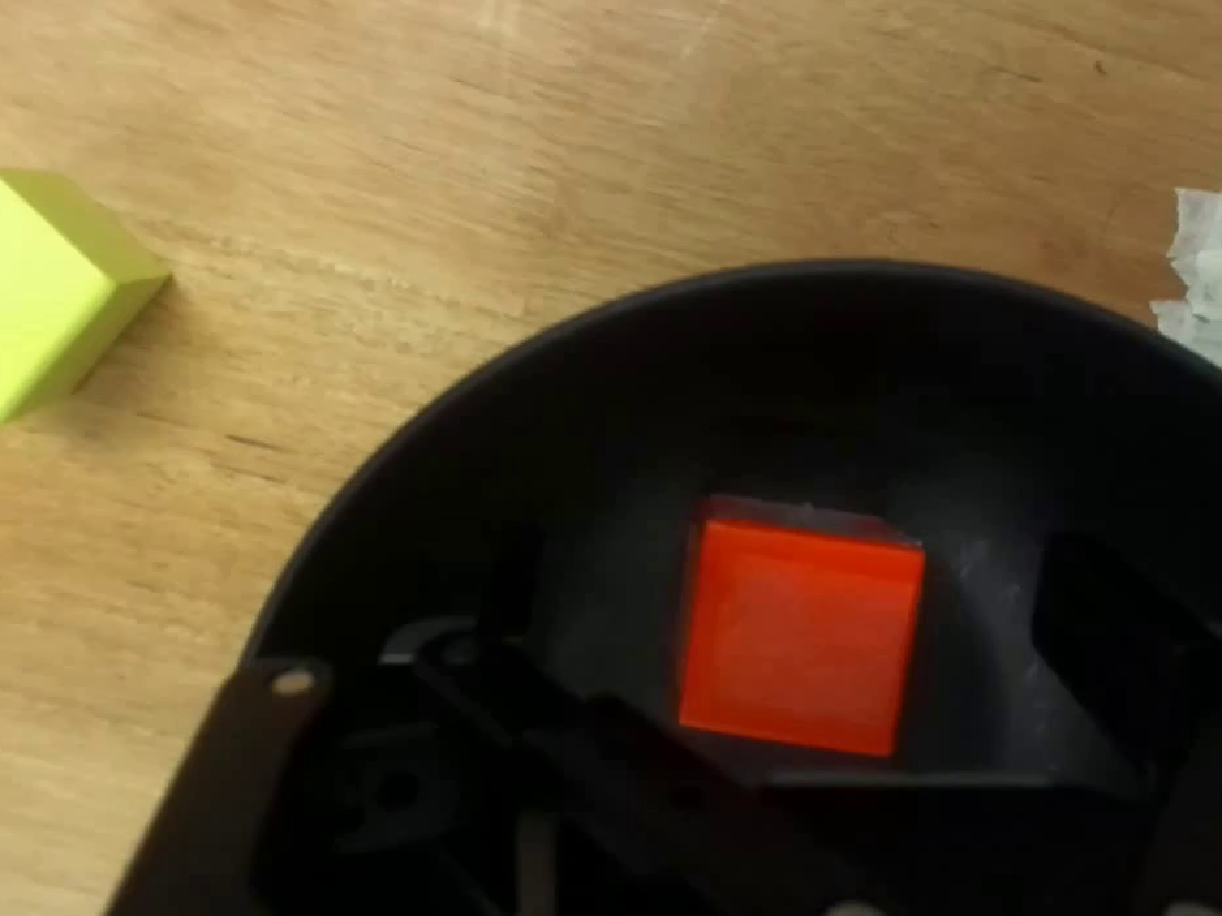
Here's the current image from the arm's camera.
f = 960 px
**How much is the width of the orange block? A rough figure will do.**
approx. 4 cm

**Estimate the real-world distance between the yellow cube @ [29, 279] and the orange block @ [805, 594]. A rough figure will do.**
approx. 14 cm

